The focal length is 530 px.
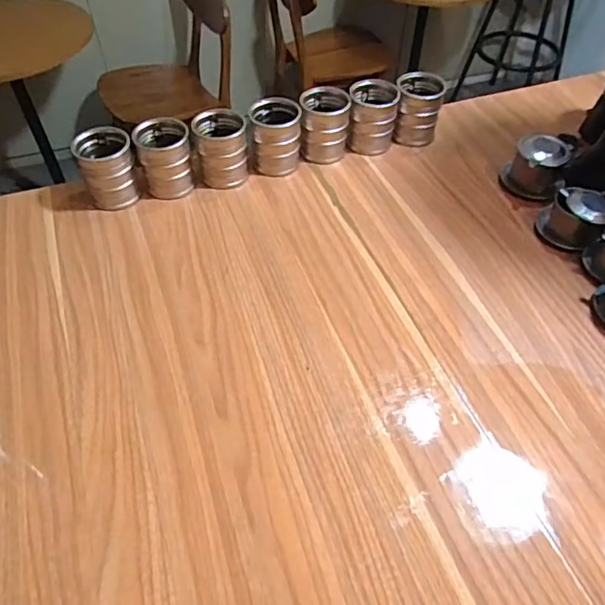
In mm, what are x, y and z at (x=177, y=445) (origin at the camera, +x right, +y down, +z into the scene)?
(-125, 143, 527)

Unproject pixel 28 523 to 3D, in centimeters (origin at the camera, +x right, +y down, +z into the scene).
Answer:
(-24.9, 20.1, 47.8)

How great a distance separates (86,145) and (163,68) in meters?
1.608

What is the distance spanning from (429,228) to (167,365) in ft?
1.322

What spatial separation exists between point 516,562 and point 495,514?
4.2 centimetres

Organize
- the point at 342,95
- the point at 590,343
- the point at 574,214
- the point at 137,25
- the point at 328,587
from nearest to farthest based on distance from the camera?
the point at 328,587 < the point at 590,343 < the point at 574,214 < the point at 342,95 < the point at 137,25

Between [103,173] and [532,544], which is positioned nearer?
[532,544]

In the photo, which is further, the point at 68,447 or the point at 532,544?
the point at 68,447

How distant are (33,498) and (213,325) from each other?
25.1 cm

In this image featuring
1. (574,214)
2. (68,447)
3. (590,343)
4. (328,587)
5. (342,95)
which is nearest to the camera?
(328,587)

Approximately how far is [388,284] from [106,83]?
6.234 feet

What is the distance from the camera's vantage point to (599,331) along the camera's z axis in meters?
0.627

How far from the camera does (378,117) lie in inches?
31.66

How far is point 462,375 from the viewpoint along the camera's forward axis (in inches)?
22.89

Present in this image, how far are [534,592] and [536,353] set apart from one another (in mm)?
255

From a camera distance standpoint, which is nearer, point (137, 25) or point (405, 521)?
point (405, 521)

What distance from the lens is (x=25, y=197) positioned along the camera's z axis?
0.768 metres

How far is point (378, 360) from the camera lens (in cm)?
59.2

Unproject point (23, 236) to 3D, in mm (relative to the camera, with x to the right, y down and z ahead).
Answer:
(-383, -91, 721)

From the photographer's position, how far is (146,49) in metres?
2.289

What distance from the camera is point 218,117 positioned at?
0.762 metres

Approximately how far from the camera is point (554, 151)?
0.752 meters

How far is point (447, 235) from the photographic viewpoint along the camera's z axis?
733 millimetres
